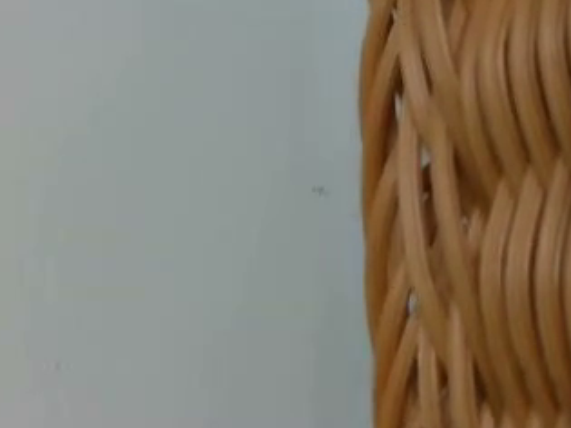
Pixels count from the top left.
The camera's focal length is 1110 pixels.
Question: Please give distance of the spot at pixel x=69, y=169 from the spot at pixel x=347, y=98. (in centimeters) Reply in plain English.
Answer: Approximately 10.2 cm.

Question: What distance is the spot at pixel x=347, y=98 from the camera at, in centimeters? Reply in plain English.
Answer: Looks like 35.8 cm.

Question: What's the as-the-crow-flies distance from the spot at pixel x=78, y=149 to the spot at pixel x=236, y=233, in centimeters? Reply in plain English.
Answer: 5.4 cm

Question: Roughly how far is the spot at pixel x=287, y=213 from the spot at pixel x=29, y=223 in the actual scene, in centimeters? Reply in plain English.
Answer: Looks like 8.5 cm.

